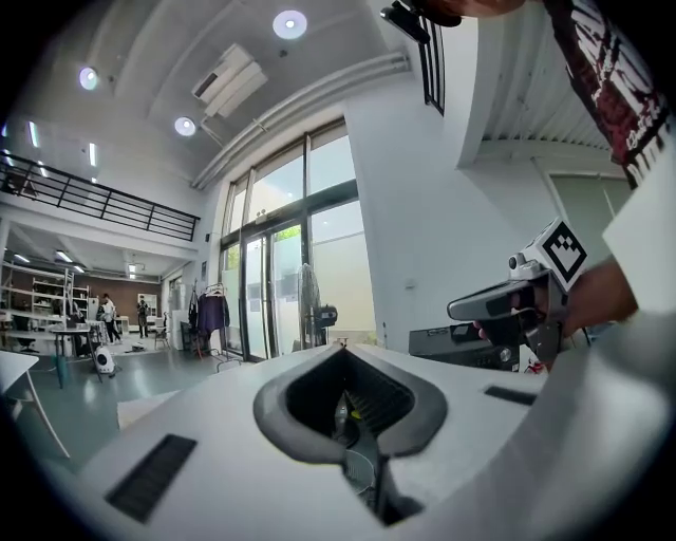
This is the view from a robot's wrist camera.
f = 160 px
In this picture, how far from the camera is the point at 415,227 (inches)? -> 57.8 in
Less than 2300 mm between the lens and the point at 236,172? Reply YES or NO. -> NO
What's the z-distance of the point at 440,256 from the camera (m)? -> 1.343 m
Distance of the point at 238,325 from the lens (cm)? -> 278.7 cm
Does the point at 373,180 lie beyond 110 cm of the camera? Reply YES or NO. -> YES
